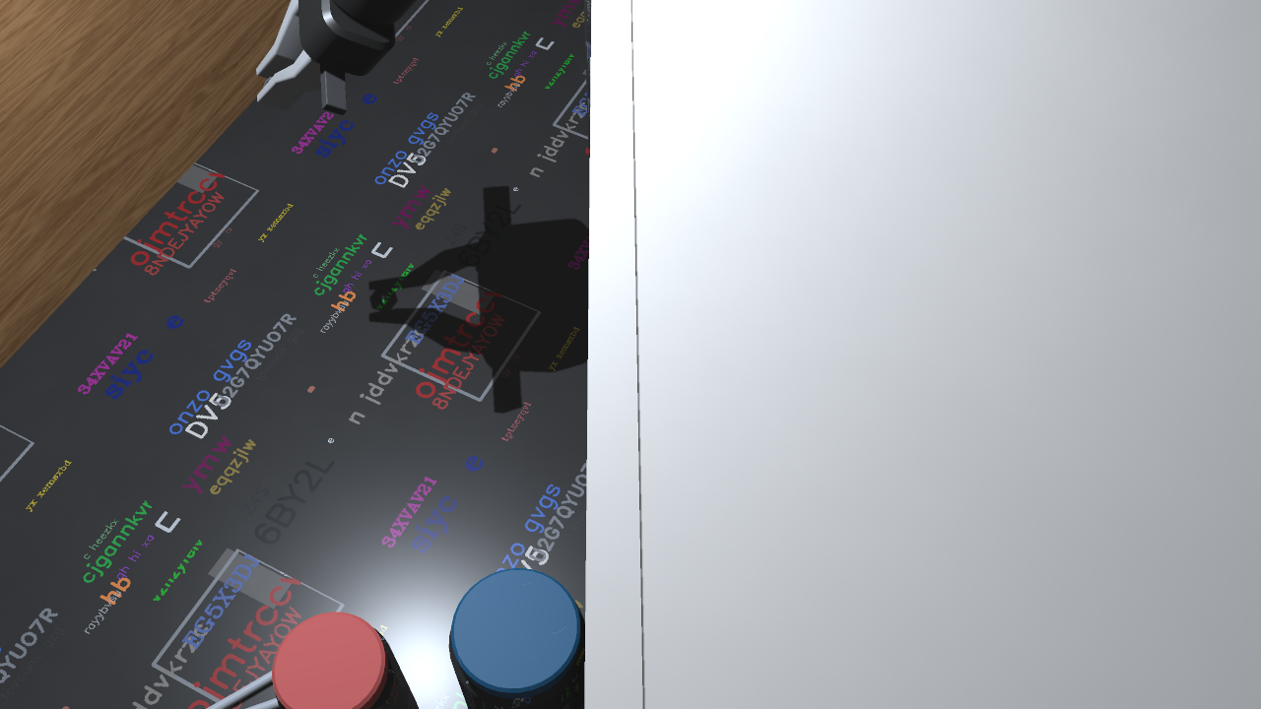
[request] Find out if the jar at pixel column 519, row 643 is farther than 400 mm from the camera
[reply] yes
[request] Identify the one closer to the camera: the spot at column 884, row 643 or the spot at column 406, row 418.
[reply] the spot at column 884, row 643
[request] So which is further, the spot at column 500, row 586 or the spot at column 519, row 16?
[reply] the spot at column 519, row 16
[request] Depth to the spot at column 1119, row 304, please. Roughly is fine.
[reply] around 394 mm
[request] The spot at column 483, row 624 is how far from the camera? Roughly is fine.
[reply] around 710 mm
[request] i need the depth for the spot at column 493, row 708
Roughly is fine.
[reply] around 713 mm
